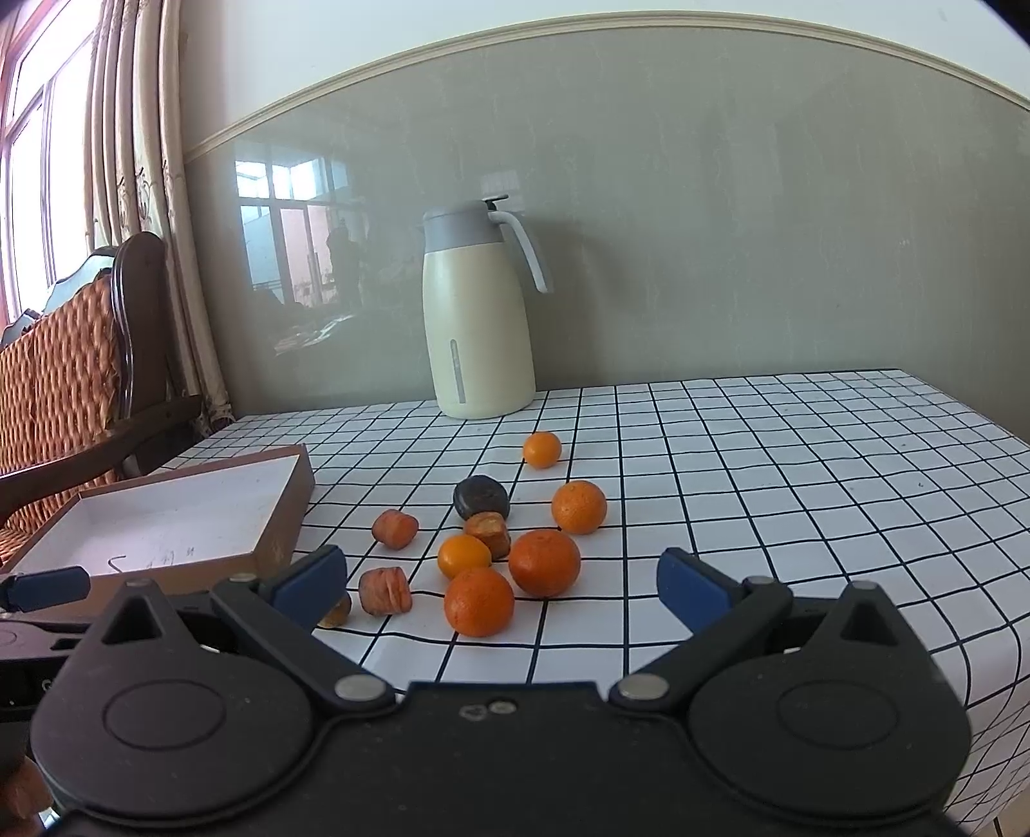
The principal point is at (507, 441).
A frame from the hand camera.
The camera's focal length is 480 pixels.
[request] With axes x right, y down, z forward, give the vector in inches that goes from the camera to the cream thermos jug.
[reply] (-1.3, -4.9, 22.5)
